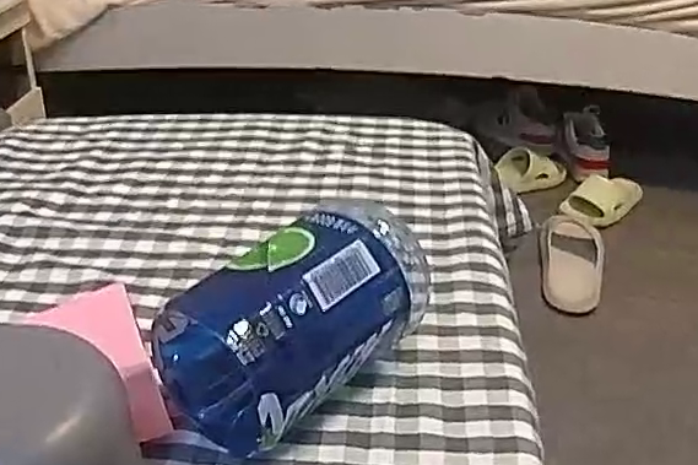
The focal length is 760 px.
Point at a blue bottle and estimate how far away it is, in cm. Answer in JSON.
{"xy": [297, 335], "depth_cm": 28.2}
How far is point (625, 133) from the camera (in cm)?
173.1
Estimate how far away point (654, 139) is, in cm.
173.2
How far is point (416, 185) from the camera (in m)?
0.497
